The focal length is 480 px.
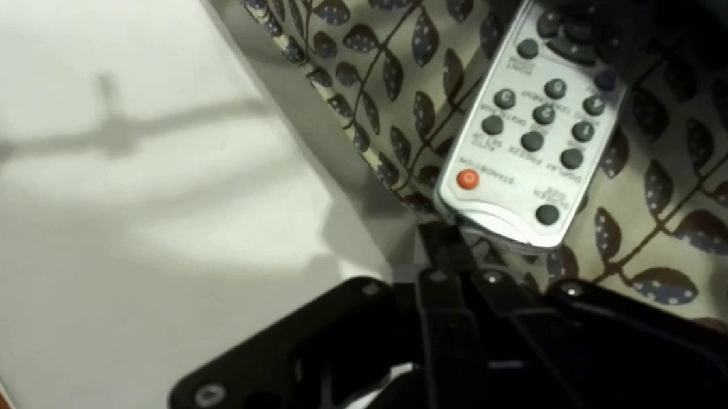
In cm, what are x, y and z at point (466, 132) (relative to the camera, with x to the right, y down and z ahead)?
(3.5, -2.5, 16.6)

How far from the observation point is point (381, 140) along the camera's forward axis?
0.23m

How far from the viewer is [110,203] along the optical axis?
0.28 m

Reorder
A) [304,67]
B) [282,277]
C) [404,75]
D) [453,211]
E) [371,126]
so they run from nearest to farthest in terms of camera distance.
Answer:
[453,211] < [404,75] < [371,126] < [304,67] < [282,277]

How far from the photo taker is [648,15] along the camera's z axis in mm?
176

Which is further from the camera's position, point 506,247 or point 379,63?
point 379,63

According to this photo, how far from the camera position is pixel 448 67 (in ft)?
0.66

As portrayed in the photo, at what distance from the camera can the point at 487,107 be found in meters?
0.17

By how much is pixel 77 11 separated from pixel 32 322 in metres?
0.20

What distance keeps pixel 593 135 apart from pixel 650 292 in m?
0.06

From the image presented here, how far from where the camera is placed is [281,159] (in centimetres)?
30.4

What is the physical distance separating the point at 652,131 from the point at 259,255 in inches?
8.19

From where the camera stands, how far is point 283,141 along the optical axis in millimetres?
308

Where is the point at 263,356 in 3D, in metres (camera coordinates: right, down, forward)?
(-0.020, 0.031, 0.095)

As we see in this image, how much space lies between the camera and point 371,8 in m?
0.22

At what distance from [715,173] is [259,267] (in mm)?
223

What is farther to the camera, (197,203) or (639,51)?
(197,203)

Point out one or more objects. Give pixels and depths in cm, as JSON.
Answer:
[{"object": "pale grey-white remote", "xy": [530, 122], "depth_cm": 16.5}, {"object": "leaf-patterned cushion", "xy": [664, 187], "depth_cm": 17.3}]
